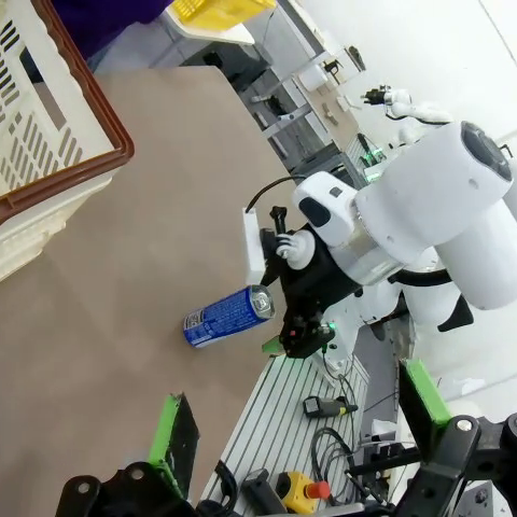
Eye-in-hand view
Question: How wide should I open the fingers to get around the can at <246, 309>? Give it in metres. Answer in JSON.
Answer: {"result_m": 0.044}

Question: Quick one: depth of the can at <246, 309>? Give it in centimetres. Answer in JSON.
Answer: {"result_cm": 45.2}

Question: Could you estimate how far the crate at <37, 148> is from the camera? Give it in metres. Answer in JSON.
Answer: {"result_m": 0.314}

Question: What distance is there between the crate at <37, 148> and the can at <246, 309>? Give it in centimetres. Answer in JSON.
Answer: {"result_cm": 29.2}

